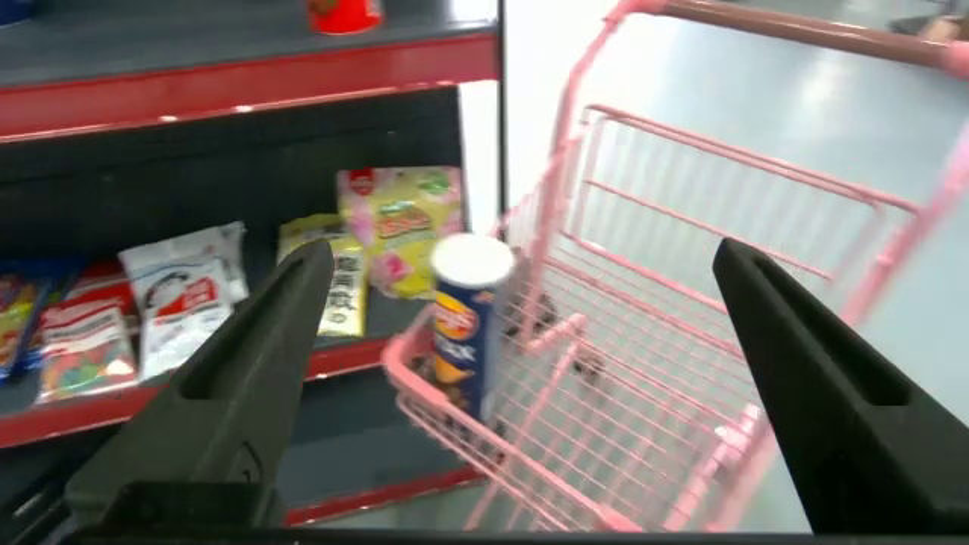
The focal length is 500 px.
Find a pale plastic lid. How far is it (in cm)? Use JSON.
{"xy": [473, 259], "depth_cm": 39.6}
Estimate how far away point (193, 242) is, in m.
0.799
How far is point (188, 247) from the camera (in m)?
0.796
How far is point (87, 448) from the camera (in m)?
1.034
